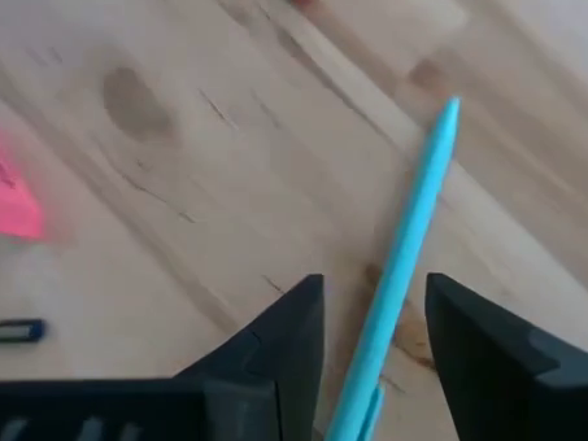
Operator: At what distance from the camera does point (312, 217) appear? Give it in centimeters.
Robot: About 13.6 cm.
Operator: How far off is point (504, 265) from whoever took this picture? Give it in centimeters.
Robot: About 12.8 cm.
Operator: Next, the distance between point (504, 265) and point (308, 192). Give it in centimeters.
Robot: About 6.7 cm.
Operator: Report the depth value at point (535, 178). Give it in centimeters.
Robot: About 13.1 cm.
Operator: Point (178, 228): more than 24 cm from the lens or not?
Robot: Nope.
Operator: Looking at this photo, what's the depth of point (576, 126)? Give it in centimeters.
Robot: About 13.2 cm.
